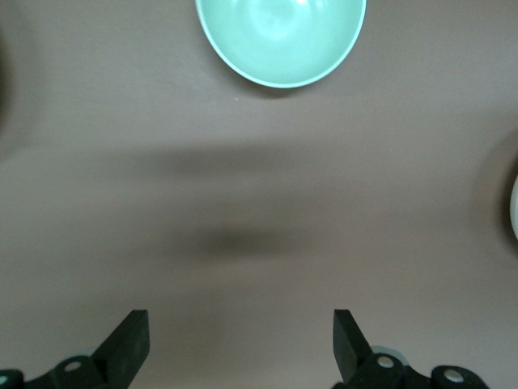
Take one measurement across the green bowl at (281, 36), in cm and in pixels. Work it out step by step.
Real span: about 11.5 cm
Opposite edges: (210, 44), (354, 44)
Apparent span = 354 - 210 = 144 px
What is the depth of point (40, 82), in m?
0.281
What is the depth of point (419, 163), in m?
0.349
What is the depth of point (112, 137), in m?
0.301
